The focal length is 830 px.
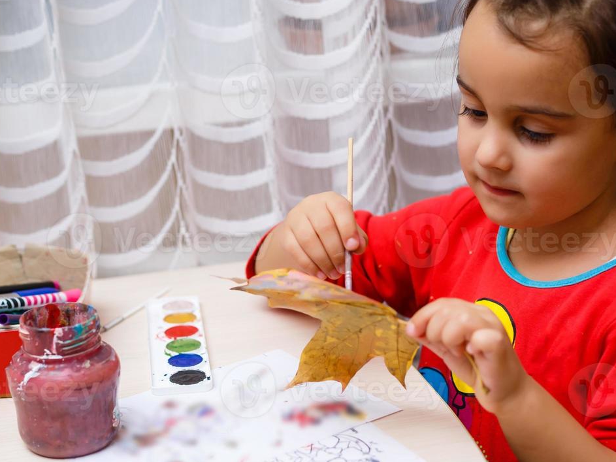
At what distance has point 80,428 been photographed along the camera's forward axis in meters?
0.59

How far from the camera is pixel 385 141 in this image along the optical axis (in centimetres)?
114

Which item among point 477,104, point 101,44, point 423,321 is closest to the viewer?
point 423,321

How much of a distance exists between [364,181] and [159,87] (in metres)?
0.29

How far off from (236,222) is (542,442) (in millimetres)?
597

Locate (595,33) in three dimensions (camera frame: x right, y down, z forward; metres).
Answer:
(0.23, -0.16, 0.68)

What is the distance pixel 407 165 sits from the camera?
3.80 ft

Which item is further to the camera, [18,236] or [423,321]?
[18,236]

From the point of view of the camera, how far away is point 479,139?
72 cm

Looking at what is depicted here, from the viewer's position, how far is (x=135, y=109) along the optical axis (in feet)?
3.41

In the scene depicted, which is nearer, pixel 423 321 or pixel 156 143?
pixel 423 321

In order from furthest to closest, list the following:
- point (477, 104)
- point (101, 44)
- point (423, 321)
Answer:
point (101, 44)
point (477, 104)
point (423, 321)

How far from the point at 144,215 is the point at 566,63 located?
607 millimetres

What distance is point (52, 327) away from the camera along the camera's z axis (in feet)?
2.08

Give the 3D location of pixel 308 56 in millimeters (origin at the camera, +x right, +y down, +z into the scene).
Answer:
(0, -222, 1071)

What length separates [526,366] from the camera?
2.51 feet

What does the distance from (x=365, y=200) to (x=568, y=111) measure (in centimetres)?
49

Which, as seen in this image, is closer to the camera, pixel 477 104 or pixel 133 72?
pixel 477 104

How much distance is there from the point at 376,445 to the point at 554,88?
0.31 m

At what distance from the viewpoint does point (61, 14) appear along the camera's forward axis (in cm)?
99

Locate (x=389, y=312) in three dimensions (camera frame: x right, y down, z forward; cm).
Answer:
(6, 6, 63)

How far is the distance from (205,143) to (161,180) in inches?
2.9

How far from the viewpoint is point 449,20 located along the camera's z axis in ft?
3.63
